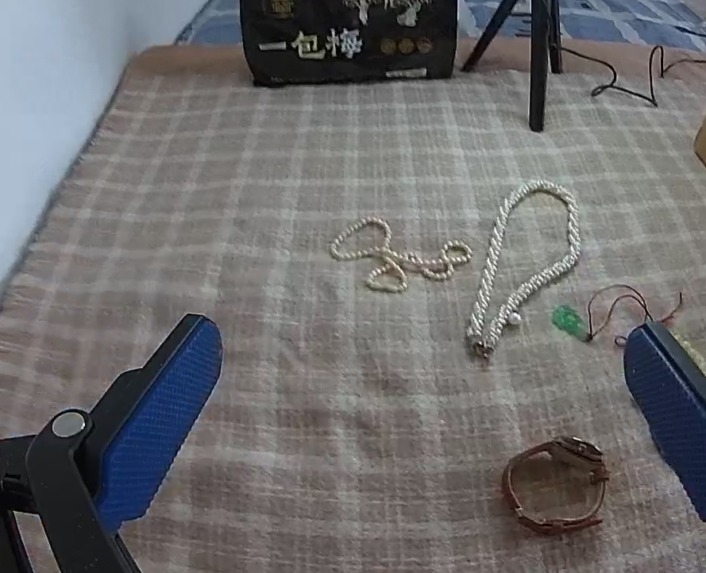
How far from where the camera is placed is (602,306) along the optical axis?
0.314 metres

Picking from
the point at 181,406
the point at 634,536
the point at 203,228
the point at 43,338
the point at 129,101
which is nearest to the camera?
the point at 181,406

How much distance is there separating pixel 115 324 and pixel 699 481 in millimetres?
344

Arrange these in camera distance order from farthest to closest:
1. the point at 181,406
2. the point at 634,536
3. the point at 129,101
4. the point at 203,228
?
the point at 129,101
the point at 203,228
the point at 634,536
the point at 181,406

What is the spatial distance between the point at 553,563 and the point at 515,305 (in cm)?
17.4

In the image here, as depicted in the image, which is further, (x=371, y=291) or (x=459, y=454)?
(x=371, y=291)

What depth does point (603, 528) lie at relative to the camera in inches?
8.98

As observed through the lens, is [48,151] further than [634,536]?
Yes

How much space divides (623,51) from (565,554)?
2.056ft

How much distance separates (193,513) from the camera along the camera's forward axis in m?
0.251

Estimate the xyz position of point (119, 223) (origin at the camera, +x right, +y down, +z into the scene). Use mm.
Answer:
(-200, -44, 383)

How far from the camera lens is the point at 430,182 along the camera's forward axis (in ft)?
1.317

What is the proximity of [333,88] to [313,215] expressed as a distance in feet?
0.647

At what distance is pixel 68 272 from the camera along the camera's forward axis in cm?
35.0

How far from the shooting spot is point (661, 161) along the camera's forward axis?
0.406 meters

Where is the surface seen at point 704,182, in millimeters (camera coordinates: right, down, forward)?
(342, -87, 382)

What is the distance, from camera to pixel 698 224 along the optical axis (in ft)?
1.149

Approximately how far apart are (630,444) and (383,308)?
0.184 m

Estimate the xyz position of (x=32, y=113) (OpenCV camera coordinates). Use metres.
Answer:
(-0.307, -0.140, 0.368)

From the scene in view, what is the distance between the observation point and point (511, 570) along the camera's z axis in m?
0.224

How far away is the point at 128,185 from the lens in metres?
0.412

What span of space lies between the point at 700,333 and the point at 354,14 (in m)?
0.441

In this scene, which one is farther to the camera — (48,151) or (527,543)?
(48,151)
